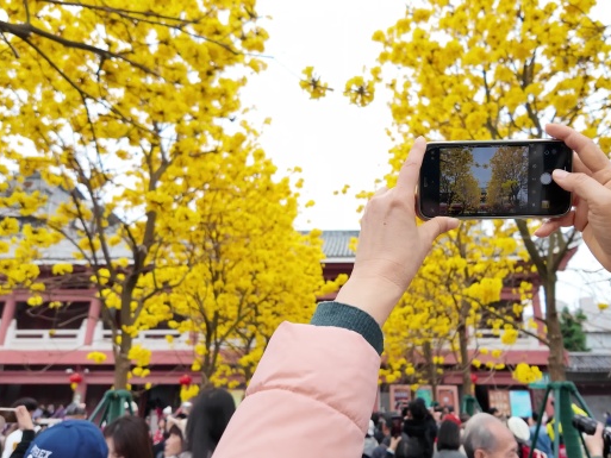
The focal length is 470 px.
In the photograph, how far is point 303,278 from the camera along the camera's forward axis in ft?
29.7

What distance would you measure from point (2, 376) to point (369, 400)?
20380mm

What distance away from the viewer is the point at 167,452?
4586mm

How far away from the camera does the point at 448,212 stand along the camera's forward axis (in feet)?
3.80

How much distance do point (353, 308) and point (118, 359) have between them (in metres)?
5.12

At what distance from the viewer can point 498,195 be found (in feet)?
3.83

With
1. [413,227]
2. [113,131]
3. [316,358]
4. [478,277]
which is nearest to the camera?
[316,358]

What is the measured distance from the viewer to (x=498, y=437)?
2.67 metres

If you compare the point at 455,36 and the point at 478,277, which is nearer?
the point at 455,36

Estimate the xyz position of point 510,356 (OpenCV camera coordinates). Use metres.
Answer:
(7.00, 4.36, 15.48)

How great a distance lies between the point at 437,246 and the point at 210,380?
4558 mm

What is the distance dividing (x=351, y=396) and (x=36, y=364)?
19807 millimetres

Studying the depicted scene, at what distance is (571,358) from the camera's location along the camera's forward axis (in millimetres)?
17446

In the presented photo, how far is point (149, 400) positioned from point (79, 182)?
14.6 metres

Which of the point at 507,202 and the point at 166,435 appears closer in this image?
the point at 507,202

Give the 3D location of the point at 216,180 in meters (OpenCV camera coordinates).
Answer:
(-1.10, -0.61, 5.95)

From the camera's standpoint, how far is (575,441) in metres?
3.37

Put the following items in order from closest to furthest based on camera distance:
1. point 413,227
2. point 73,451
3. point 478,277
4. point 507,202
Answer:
point 413,227
point 507,202
point 73,451
point 478,277

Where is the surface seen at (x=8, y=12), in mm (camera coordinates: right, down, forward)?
(-2107, -1548, 3538)

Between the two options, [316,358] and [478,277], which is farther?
[478,277]

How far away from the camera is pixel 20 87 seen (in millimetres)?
4056

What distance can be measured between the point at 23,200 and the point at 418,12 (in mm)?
4058

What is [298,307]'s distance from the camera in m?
9.47
